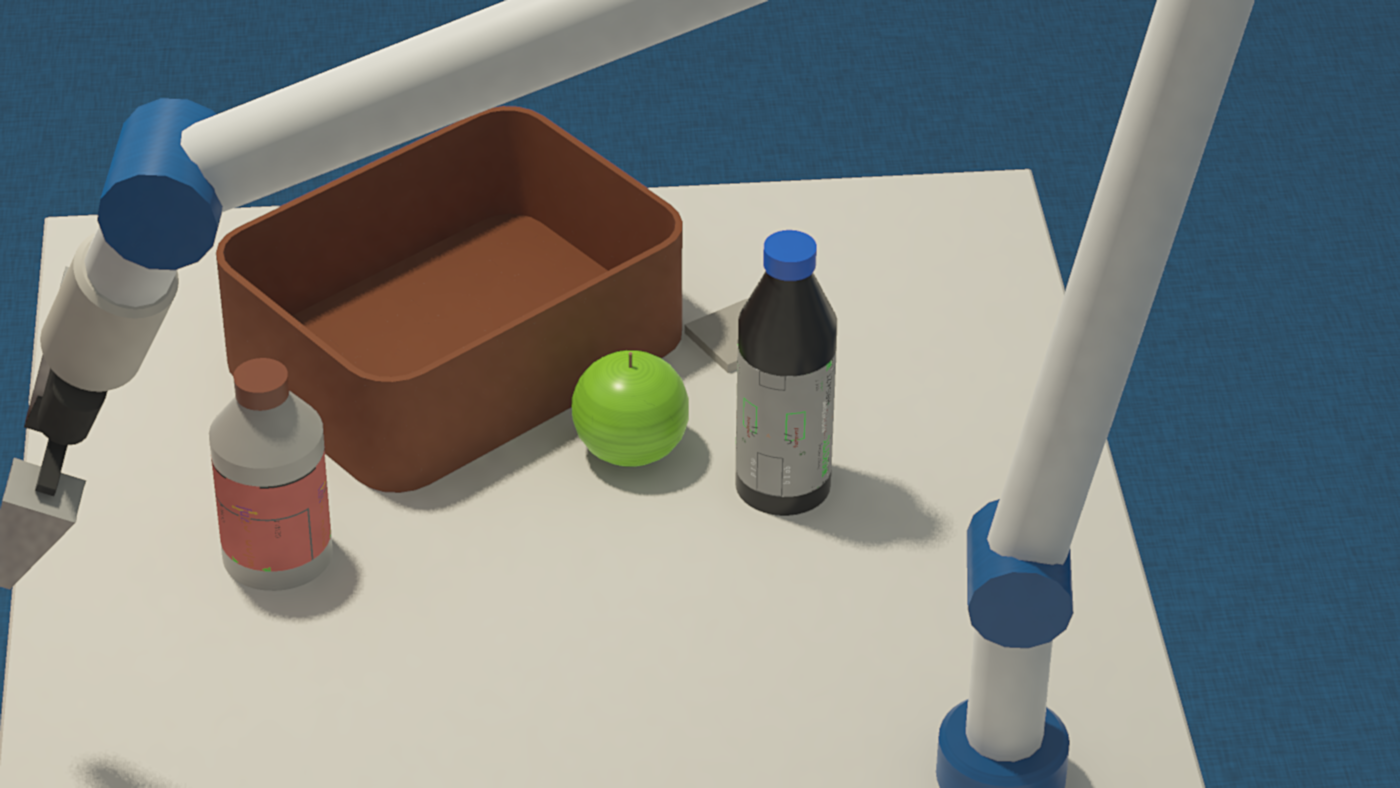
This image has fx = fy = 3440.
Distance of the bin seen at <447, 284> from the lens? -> 217 centimetres
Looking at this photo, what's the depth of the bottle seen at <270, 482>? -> 191 centimetres
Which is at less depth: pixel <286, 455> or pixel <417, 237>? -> Pixel <286, 455>
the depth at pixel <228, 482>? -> 192 centimetres
